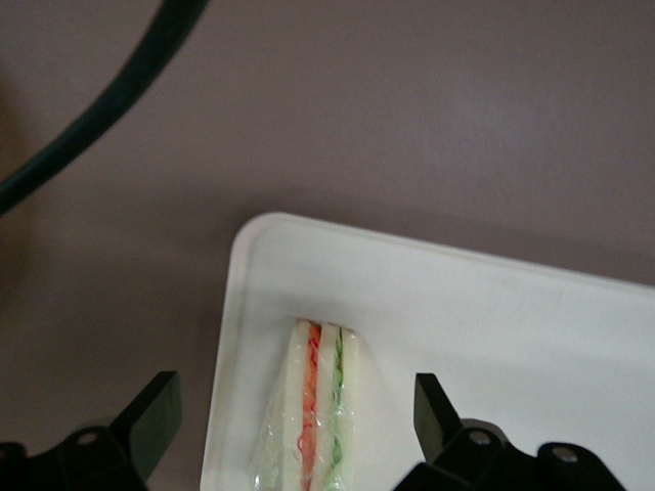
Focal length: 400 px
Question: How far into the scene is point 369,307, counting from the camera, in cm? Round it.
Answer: ~29 cm

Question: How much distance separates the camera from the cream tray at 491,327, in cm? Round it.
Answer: ~28 cm

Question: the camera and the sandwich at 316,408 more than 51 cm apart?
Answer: no

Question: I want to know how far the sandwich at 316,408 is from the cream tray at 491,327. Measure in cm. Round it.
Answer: ~14 cm

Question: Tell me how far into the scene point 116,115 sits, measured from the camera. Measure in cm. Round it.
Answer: ~28 cm

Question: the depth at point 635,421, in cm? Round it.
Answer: ~29 cm

